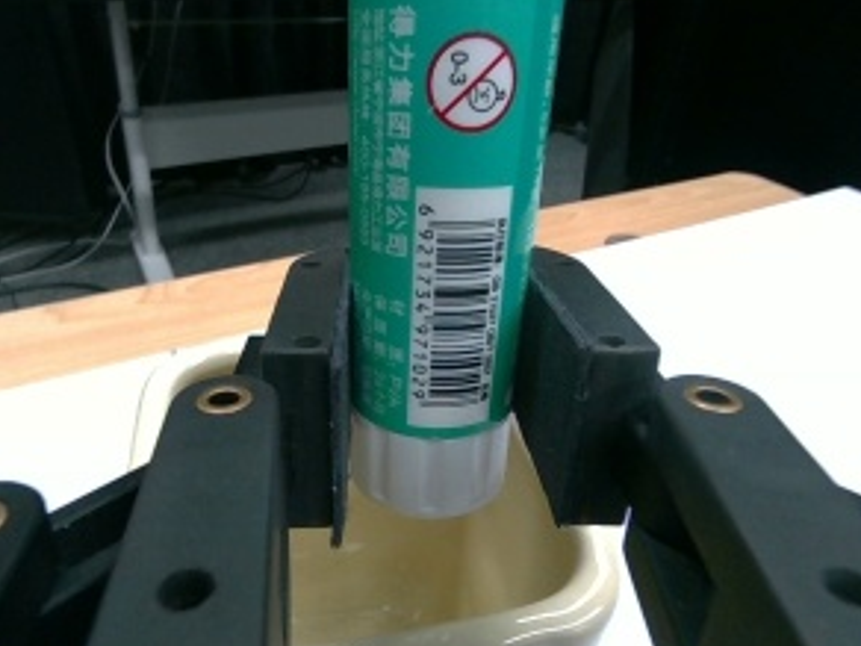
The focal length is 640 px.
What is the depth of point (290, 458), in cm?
8.2
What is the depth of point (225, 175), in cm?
207.0
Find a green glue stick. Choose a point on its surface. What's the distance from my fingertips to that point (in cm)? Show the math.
Where the fingertips would meet: pixel (444, 367), depth ≈ 11.2 cm
Green glue stick: pixel (452, 42), depth ≈ 7.2 cm
Ahead = object depth - fingertip depth = 7.2 - 11.2 = -4.0 cm
Right of the fingertips ≈ -0.3 cm
Down from the fingertips ≈ -3.9 cm
Straight-line distance = sqrt(ahead^2 + right^2 + down^2) = sqrt((-4.0)^2 + (-0.3)^2 + (-3.9)^2) = 5.6 cm
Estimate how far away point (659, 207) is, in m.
0.549
